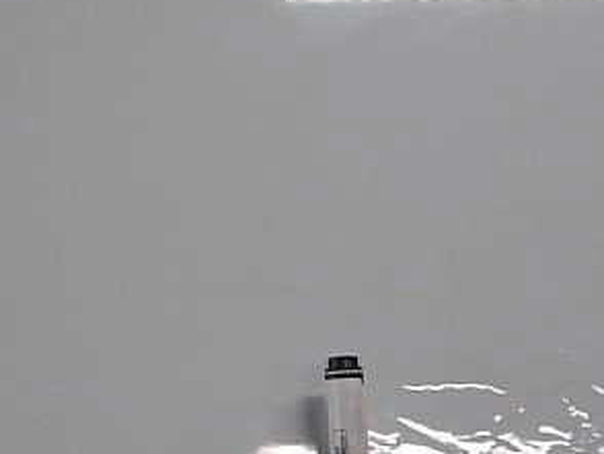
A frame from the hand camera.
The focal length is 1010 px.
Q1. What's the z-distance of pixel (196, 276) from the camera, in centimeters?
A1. 43.4 centimeters

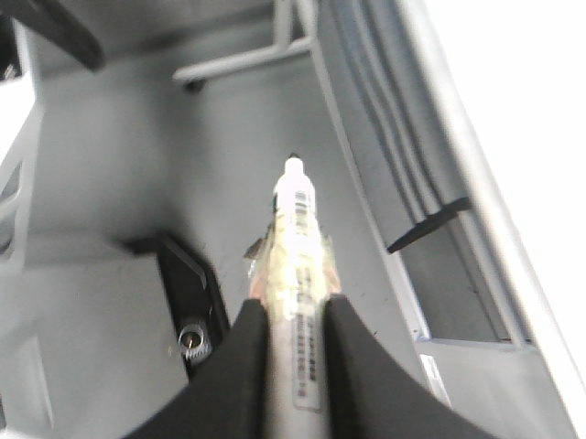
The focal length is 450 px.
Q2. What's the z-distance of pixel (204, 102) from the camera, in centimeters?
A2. 126.1 centimeters

